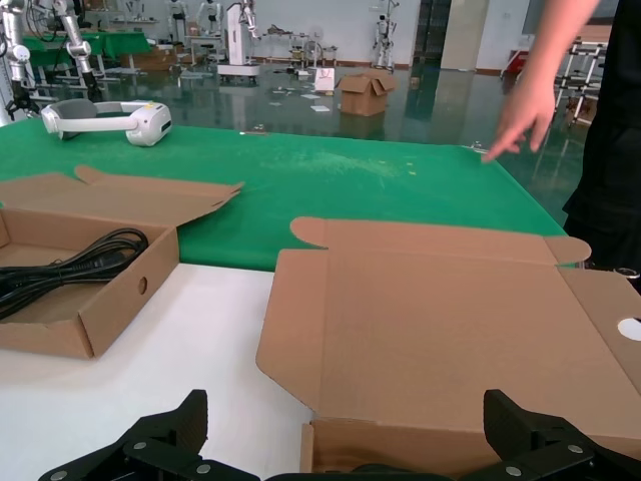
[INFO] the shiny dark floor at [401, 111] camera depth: 390cm
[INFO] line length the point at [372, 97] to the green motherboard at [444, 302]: green motherboard not visible
